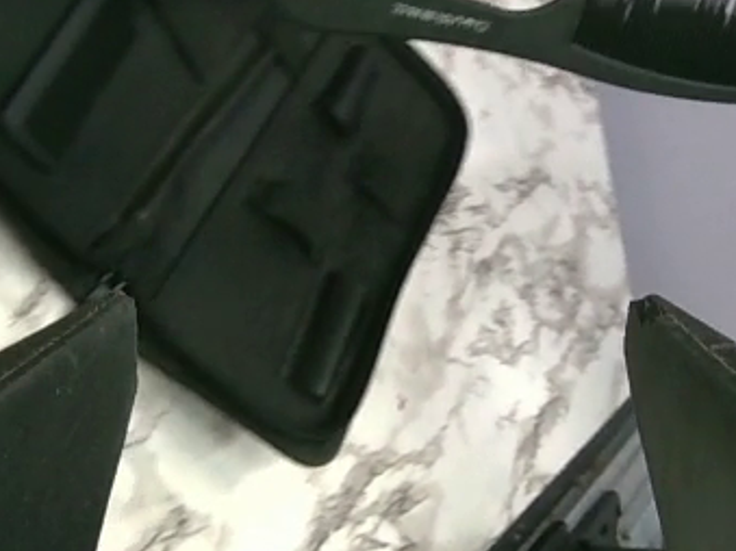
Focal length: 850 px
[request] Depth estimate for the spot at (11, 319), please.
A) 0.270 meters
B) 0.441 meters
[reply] A
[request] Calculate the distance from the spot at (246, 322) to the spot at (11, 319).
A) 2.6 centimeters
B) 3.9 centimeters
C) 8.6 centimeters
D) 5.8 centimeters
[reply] C
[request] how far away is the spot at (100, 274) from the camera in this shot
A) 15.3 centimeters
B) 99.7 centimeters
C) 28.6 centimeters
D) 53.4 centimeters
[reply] C
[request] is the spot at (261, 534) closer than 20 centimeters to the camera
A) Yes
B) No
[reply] B
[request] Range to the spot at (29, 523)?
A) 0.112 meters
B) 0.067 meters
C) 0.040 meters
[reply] A
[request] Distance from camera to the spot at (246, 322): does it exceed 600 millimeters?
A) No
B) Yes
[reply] A
